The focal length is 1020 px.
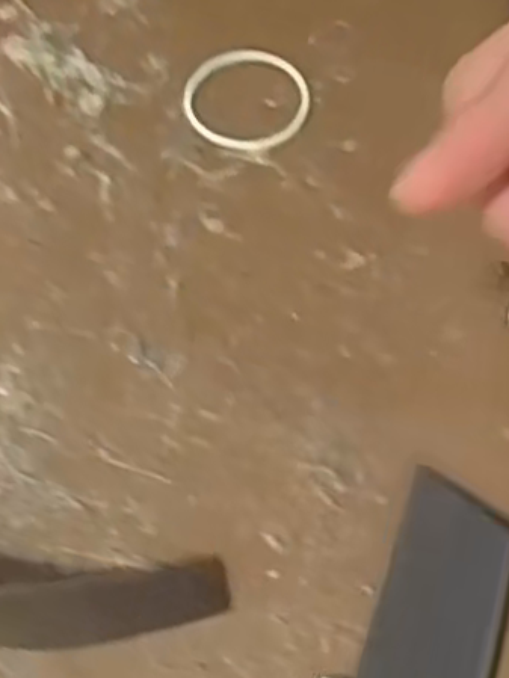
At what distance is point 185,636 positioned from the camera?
26.4 centimetres

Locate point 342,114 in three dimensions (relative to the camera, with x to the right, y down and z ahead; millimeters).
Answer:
(28, -73, 346)

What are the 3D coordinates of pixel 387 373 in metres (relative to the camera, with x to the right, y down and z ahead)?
(0.038, 0.010, 0.303)

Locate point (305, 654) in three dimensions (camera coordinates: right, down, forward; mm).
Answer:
(13, 81, 264)

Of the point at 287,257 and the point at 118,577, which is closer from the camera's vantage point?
the point at 118,577

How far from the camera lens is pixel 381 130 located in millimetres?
343

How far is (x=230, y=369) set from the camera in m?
0.301

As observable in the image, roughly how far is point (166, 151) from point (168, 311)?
5.9 centimetres

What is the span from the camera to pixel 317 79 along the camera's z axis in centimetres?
35.2

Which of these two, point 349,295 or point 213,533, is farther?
point 349,295

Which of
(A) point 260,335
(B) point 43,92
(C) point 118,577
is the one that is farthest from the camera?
(B) point 43,92

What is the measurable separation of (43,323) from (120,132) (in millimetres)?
75

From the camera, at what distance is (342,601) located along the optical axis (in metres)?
0.272

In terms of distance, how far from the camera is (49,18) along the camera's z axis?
358 millimetres

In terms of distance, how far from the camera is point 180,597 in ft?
0.881

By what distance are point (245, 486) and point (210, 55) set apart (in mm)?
153

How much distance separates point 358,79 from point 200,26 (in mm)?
57

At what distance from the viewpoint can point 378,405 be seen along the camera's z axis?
298 mm

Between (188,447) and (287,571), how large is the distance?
44 mm

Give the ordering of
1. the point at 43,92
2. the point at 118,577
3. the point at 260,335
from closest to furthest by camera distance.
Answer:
the point at 118,577
the point at 260,335
the point at 43,92

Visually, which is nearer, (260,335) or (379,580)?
(379,580)

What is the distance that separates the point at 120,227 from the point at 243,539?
0.354 feet

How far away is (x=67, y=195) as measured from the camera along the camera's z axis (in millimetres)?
326
